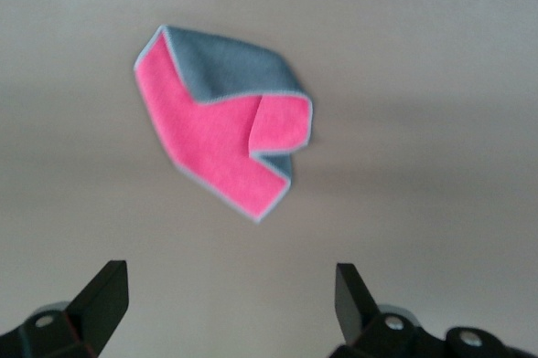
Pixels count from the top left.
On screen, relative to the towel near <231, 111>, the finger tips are lower.
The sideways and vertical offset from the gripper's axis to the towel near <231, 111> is 2.0 centimetres to the left and 6.4 centimetres up.
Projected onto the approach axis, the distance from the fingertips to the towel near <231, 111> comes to 28.0 centimetres.
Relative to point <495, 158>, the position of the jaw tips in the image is lower.
